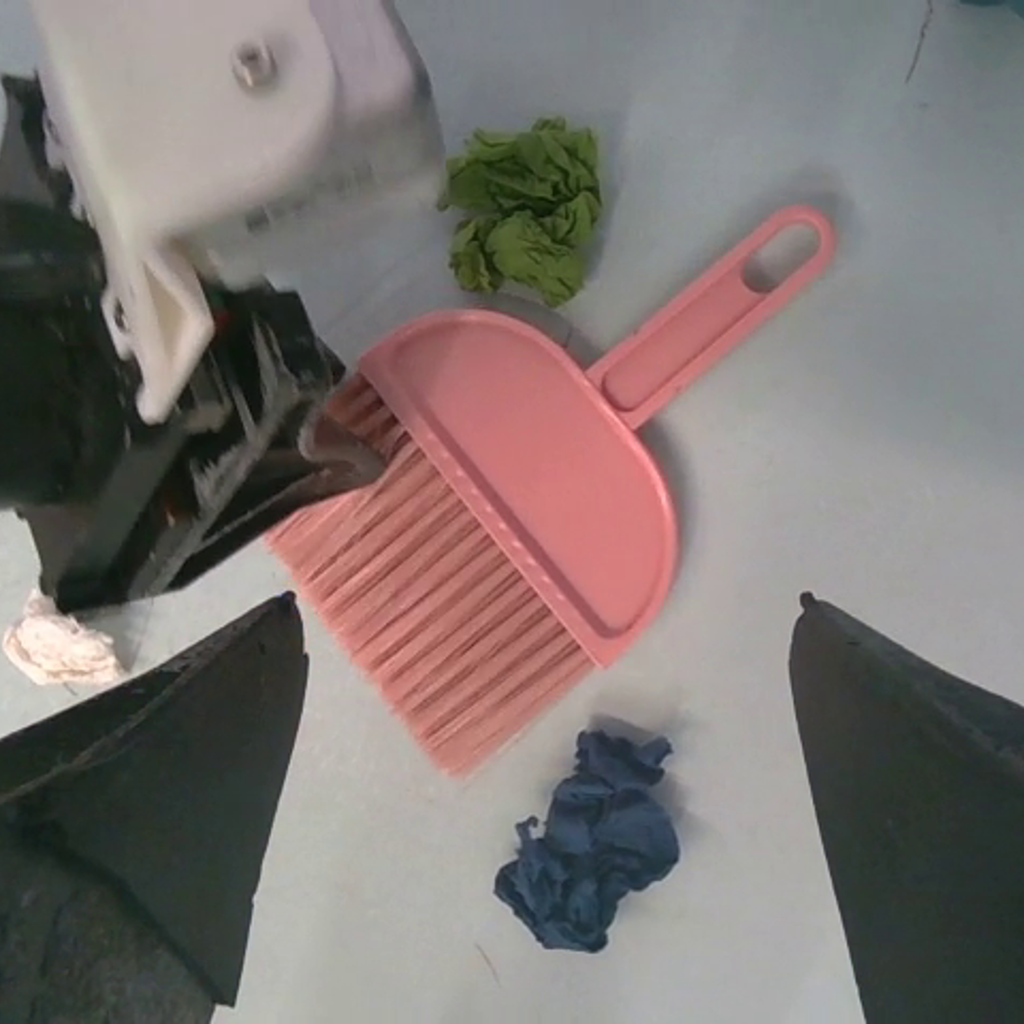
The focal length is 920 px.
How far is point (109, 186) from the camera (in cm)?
13.4
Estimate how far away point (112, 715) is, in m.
0.093
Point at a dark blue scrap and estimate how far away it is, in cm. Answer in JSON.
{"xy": [602, 854], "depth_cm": 27.4}
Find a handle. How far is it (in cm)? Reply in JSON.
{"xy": [739, 293], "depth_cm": 27.2}
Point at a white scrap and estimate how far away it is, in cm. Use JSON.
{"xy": [54, 649], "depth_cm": 31.0}
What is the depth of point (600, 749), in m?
0.274
